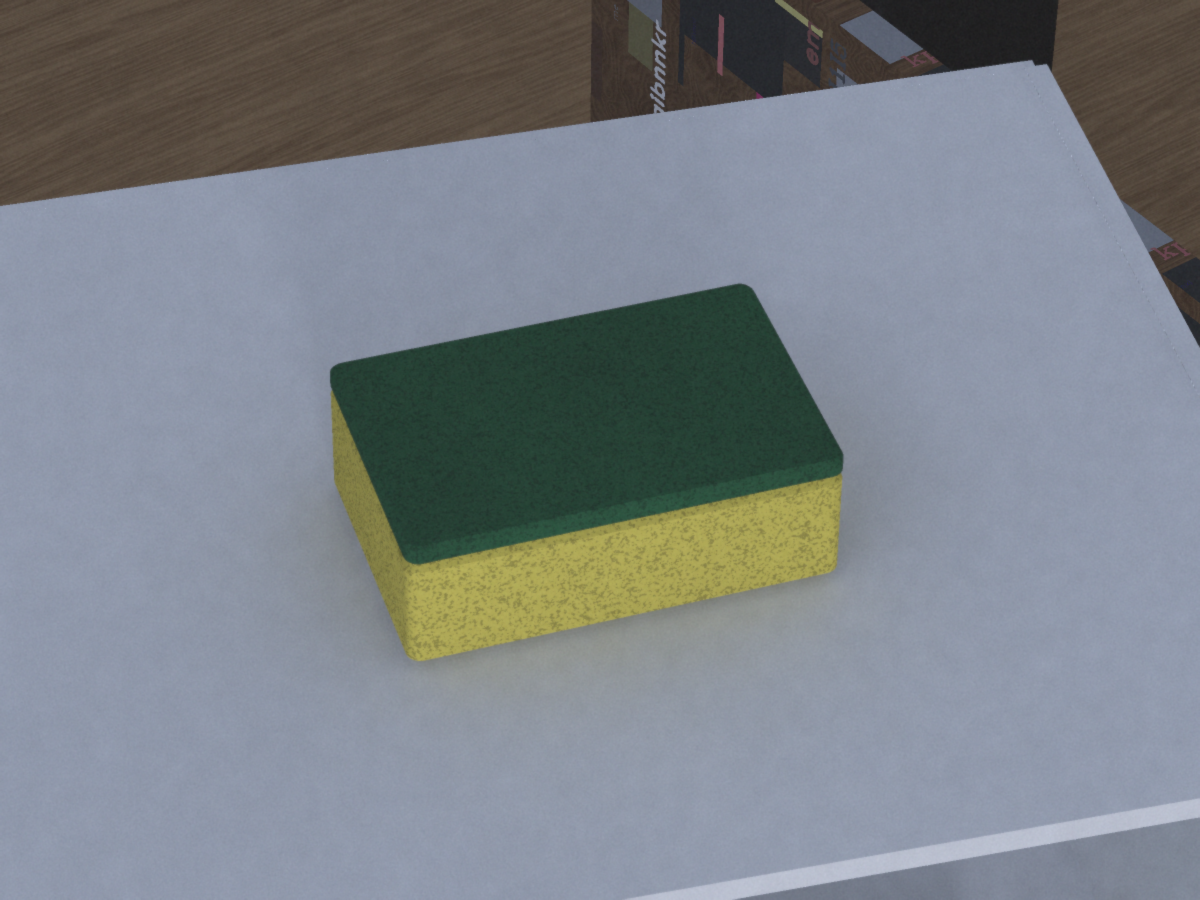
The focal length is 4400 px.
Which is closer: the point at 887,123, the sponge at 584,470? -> sponge at 584,470
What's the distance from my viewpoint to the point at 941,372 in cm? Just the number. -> 117.7
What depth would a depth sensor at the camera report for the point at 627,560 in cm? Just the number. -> 108.9
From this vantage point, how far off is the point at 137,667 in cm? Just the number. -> 108.9
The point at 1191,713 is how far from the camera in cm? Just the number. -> 108.1
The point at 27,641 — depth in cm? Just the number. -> 109.6
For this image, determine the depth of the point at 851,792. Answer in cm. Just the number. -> 105.9
